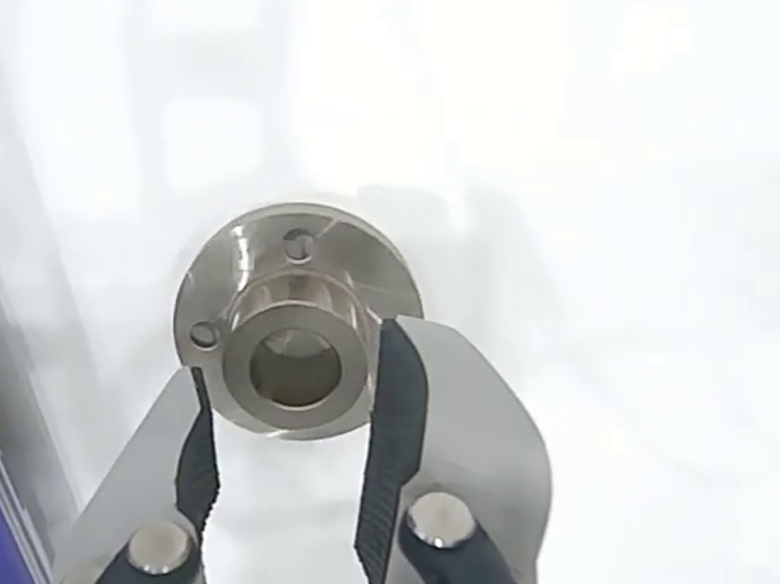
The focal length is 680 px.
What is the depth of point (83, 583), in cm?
8.1
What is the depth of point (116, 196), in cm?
14.7
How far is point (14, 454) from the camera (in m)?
0.179
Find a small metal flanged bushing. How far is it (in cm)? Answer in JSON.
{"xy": [291, 299], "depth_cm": 13.0}
